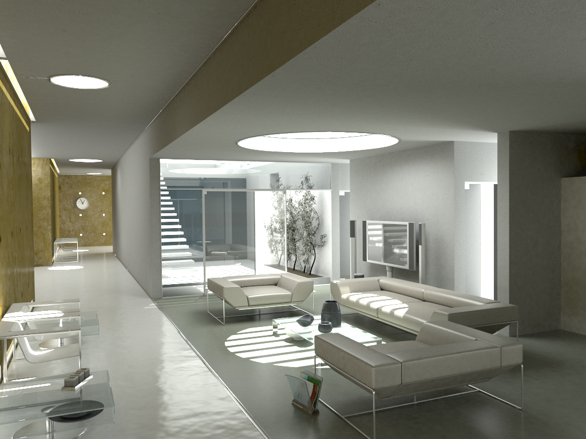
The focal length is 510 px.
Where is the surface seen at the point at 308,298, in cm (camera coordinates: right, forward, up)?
(30, 965, -150)

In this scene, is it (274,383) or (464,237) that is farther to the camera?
(464,237)

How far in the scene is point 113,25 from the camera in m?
4.30

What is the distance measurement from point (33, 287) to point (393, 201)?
6.54 m

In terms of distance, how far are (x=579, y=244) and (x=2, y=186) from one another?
709cm

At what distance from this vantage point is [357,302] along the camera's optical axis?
7.21 m

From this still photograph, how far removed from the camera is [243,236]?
410 inches

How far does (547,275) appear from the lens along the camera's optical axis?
6.93 meters

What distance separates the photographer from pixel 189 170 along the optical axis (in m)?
10.00

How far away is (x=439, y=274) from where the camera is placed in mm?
7937

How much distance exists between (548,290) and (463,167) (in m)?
2.10

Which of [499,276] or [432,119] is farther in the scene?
[499,276]

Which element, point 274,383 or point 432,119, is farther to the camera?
point 432,119

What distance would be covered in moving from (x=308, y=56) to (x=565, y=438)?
3.33m

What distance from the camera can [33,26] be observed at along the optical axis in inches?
169

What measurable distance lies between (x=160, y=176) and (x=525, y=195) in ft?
21.1

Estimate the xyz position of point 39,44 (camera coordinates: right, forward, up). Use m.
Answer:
(-2.39, 4.77, 1.65)

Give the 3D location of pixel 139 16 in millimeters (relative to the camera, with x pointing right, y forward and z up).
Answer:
(-1241, 4115, 1645)

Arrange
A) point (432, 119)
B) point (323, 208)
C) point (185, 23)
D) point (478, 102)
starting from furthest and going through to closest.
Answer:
point (323, 208) > point (432, 119) > point (478, 102) > point (185, 23)

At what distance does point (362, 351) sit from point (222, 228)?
655cm

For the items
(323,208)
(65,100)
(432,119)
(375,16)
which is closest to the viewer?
(375,16)

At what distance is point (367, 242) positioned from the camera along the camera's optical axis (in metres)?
9.44

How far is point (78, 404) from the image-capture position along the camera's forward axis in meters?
3.75
